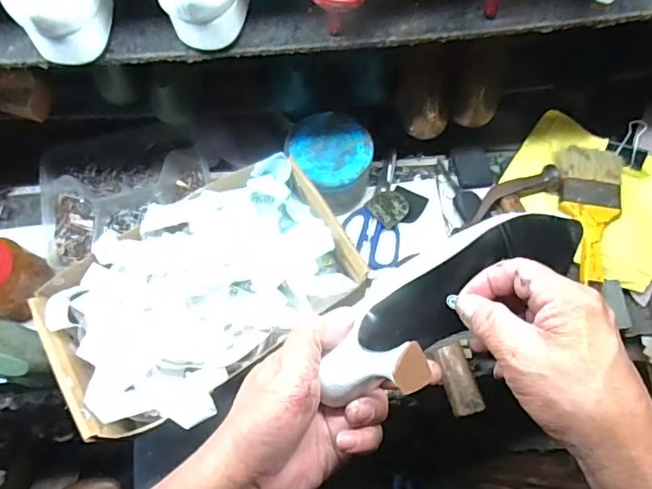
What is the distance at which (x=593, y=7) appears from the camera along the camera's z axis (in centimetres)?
43.6

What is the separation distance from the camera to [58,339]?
1.718 ft

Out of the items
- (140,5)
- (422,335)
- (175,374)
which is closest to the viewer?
(422,335)

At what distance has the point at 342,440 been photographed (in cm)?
32.0

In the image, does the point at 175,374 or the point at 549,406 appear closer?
the point at 549,406

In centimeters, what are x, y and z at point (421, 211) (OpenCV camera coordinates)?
(12.7, -4.4, 68.6)

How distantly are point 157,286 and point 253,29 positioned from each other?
0.258 metres

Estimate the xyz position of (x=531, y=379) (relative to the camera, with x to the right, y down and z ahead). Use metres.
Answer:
(0.112, 0.073, 0.280)

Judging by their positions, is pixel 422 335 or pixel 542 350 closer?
pixel 542 350

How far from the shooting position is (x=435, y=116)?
1.937ft

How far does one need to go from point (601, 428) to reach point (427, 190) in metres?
0.465

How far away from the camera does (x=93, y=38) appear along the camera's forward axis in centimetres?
40.8

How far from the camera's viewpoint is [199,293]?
52.0 centimetres

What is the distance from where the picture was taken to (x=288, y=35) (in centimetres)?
44.0

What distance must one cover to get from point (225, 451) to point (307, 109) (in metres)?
0.449

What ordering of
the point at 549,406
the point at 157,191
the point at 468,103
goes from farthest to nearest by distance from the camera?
1. the point at 157,191
2. the point at 468,103
3. the point at 549,406

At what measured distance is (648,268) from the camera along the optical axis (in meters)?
0.628

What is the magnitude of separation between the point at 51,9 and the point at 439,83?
393 mm

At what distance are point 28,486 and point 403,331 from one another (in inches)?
37.27

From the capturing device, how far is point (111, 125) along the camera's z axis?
73.0 centimetres

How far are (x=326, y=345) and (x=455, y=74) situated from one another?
386 mm

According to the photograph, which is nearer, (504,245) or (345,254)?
(504,245)

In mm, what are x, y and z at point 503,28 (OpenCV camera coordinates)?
(150, -183, 442)
